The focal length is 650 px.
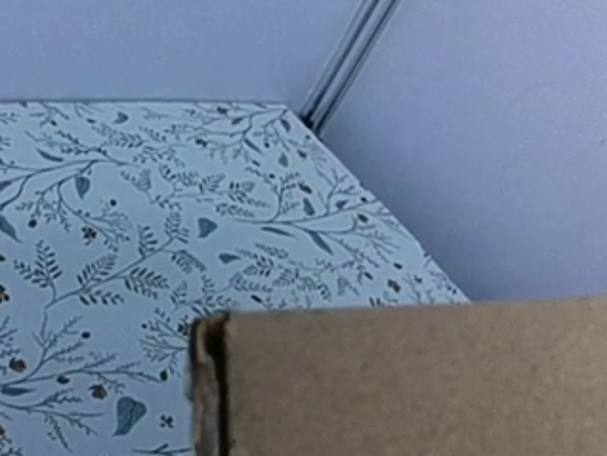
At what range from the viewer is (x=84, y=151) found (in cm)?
58.4

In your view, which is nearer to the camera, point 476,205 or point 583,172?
point 583,172

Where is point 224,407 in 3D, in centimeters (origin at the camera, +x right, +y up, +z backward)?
(-0.9, -2.0, -7.0)

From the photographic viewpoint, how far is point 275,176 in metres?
0.716

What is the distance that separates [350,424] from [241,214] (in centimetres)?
56.4

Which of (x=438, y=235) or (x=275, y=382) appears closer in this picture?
(x=275, y=382)

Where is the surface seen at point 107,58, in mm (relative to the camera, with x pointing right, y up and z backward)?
(-198, 176, -633)

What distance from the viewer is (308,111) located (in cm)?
91.2

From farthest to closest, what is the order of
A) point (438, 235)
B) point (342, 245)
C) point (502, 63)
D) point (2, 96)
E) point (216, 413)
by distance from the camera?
point (438, 235), point (502, 63), point (342, 245), point (2, 96), point (216, 413)

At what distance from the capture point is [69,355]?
16.12 inches

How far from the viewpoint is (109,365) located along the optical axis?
16.59 inches

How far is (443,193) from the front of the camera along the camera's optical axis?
0.809m

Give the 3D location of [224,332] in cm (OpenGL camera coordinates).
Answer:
(-0.9, -1.3, -7.7)

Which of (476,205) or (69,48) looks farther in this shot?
(476,205)

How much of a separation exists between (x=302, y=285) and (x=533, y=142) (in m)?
0.334

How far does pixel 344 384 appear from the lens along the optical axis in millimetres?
75

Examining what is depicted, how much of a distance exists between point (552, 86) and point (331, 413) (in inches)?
27.97

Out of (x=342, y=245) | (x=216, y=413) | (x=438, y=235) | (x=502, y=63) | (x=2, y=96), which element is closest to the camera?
(x=216, y=413)

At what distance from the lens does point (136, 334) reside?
0.454 m

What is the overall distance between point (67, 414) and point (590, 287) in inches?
22.43

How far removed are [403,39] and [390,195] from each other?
0.681ft

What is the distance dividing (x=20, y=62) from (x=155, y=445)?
387 mm

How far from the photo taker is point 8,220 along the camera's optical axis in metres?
0.471
